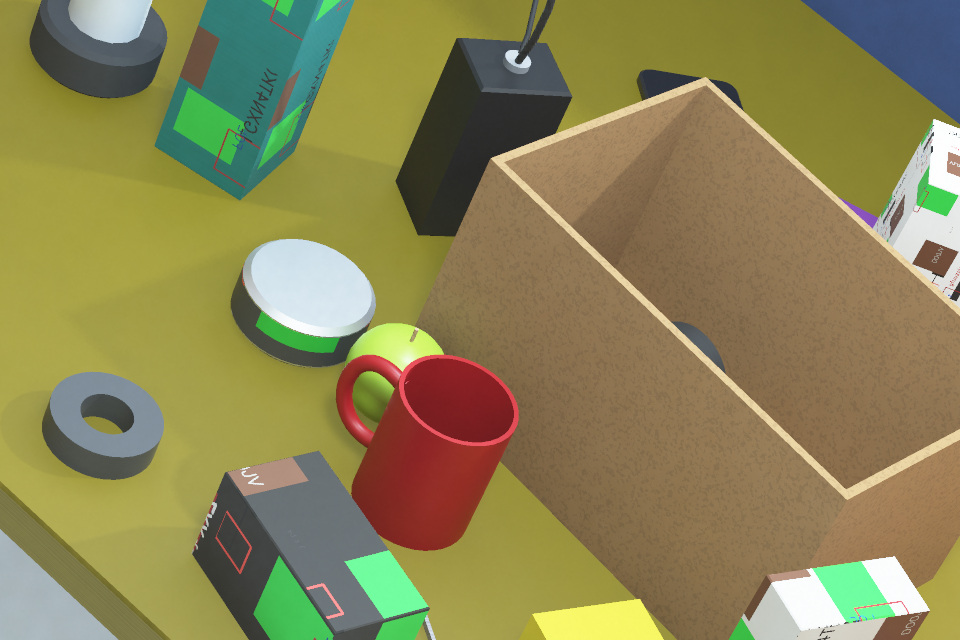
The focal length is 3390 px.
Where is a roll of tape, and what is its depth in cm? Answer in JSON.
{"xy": [97, 445], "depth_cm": 193.0}
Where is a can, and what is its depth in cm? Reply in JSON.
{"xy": [302, 302], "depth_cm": 205.4}
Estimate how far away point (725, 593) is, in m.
1.964
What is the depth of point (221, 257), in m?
2.113
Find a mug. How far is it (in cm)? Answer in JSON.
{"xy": [428, 446], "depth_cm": 193.1}
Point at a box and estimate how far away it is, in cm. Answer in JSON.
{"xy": [303, 558], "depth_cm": 184.8}
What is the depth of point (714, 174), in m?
2.139
